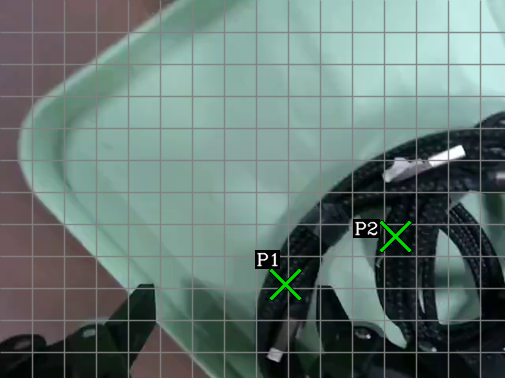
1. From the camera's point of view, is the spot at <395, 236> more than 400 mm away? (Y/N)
N
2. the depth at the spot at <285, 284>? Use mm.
158 mm
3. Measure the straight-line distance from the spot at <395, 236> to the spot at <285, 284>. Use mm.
60 mm
